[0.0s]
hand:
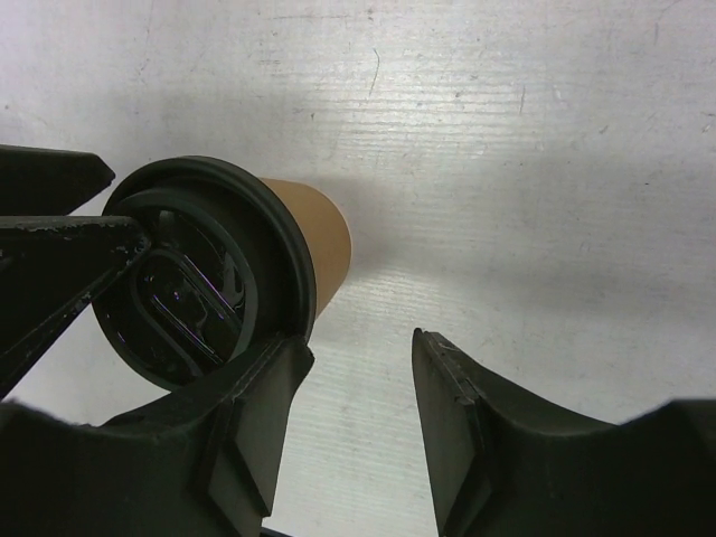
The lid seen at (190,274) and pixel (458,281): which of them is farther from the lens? Pixel (458,281)
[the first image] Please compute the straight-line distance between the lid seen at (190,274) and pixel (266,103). 125 mm
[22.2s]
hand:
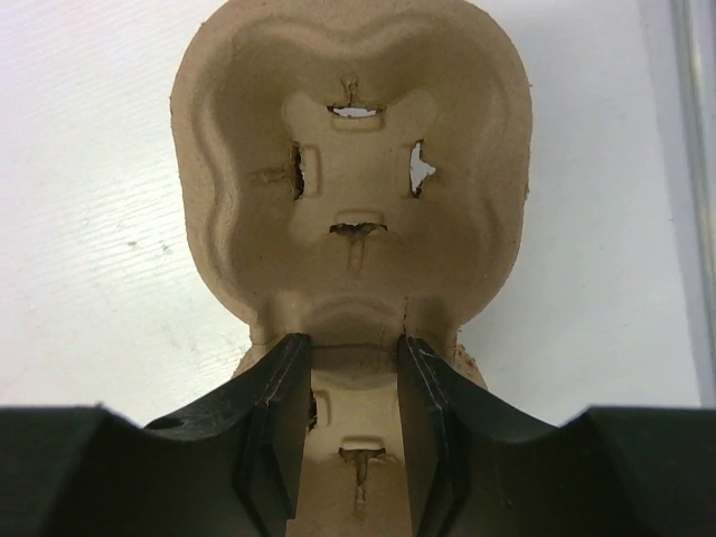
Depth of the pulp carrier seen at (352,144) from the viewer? 142 mm
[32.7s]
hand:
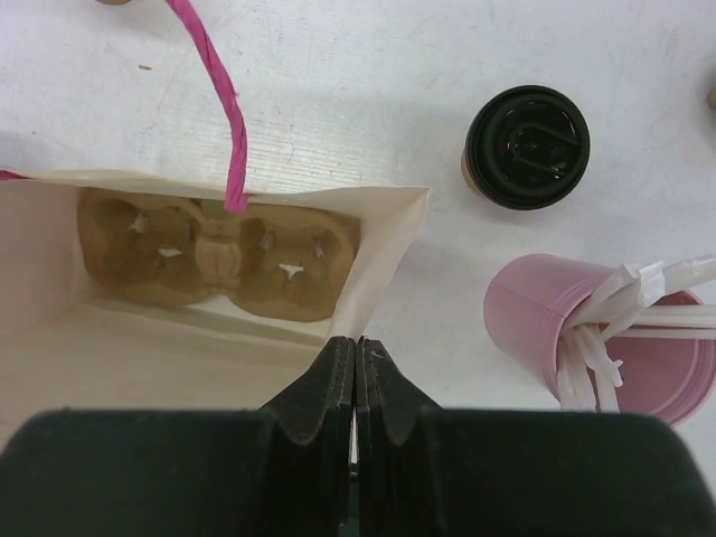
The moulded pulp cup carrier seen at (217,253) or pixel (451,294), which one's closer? The moulded pulp cup carrier seen at (217,253)
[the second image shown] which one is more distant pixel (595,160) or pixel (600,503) Pixel (595,160)
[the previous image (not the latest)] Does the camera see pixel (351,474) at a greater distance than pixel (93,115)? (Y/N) N
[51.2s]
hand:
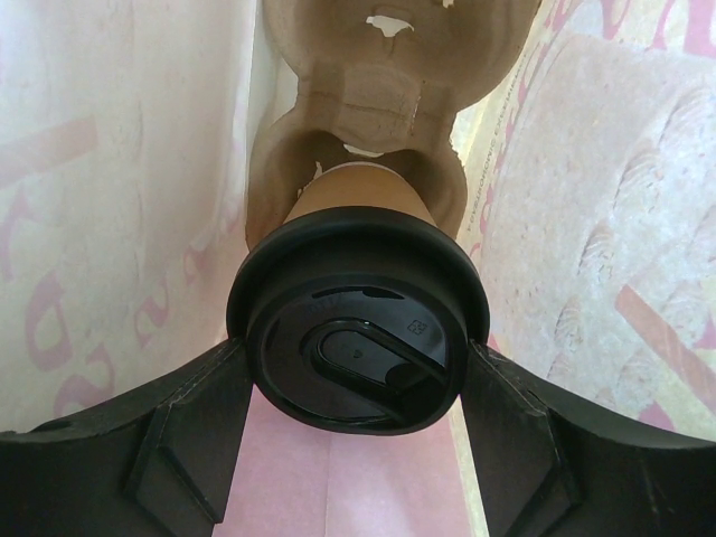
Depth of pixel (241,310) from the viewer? 136 mm
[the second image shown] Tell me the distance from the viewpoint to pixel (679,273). 239 mm
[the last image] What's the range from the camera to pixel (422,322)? 126 mm
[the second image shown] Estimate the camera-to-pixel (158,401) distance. 251 mm
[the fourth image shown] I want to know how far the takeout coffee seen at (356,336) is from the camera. 132 mm
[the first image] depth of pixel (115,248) 135 mm
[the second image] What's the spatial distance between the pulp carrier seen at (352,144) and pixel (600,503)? 126 mm
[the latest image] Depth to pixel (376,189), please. 155 mm
